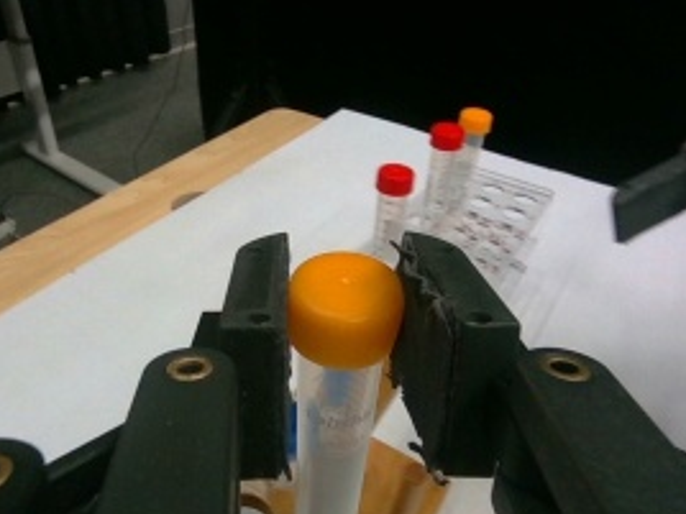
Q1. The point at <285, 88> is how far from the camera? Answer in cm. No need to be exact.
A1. 140 cm.

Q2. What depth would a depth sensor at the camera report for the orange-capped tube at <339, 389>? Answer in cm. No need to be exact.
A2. 10 cm.

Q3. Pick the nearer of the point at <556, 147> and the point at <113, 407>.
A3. The point at <113, 407>.

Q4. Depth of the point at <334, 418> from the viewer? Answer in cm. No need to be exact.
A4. 11 cm.

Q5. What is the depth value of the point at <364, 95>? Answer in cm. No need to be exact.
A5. 123 cm.

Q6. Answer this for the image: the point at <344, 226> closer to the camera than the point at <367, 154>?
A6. Yes.

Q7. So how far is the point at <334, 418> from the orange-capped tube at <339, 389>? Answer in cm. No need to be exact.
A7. 1 cm.

